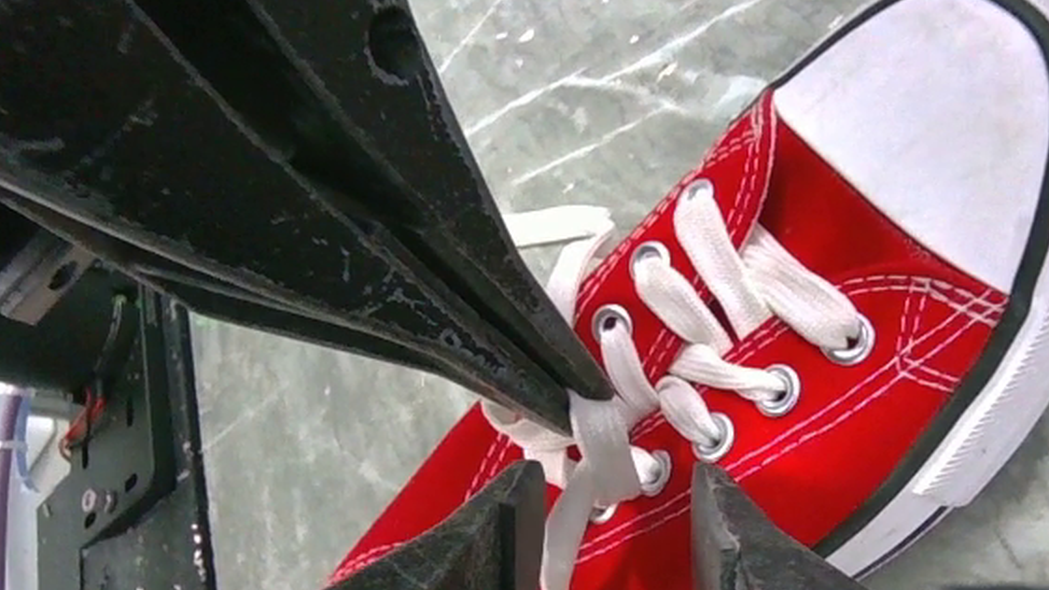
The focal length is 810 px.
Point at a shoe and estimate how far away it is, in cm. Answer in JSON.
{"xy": [833, 316], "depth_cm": 14.6}
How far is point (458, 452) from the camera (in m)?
0.18
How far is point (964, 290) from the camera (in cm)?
13.9
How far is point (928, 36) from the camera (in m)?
0.14
